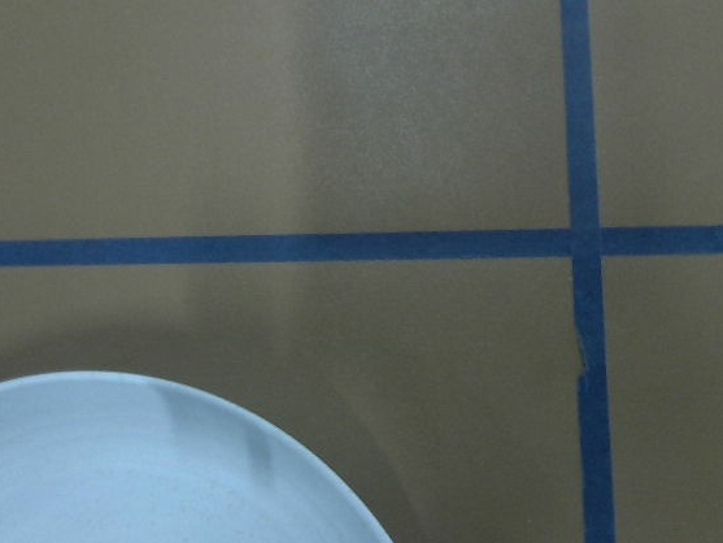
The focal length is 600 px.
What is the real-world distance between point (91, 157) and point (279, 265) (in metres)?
0.083

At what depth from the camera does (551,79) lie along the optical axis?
0.709ft

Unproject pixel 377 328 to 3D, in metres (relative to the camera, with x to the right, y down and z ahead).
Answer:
(0.005, 0.020, 0.211)

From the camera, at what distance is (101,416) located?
19.8 cm

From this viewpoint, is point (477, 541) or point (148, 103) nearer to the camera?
point (477, 541)

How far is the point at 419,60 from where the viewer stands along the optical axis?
22.0 centimetres

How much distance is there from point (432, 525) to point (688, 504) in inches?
3.32

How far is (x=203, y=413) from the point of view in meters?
0.193

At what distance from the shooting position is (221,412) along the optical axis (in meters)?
0.190

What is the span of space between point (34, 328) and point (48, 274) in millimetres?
20

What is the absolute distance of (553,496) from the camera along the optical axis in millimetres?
201

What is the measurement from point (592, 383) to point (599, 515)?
43 millimetres

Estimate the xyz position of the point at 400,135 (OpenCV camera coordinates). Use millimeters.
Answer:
(14, -49, 218)

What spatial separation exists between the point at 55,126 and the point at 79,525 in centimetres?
14.5

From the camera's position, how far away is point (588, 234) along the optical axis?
210 millimetres

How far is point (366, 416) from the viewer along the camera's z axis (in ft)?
0.683

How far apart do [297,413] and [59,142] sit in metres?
0.136

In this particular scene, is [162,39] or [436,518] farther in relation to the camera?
[162,39]

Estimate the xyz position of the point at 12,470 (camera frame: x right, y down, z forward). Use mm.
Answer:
(-119, 68, 204)

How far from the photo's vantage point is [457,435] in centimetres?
20.5
